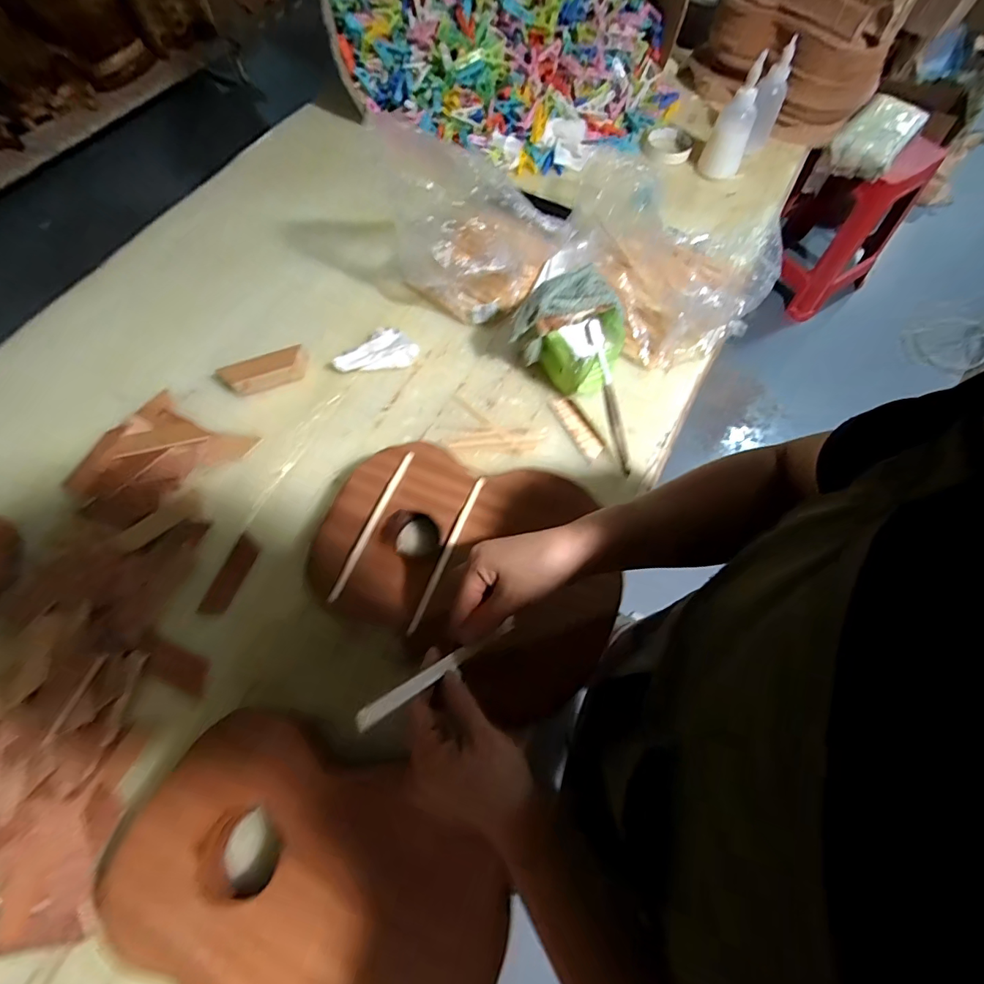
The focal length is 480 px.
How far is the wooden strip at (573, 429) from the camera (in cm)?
60.6
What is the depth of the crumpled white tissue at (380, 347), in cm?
63.9
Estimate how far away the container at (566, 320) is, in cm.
59.4
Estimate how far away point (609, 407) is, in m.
0.555
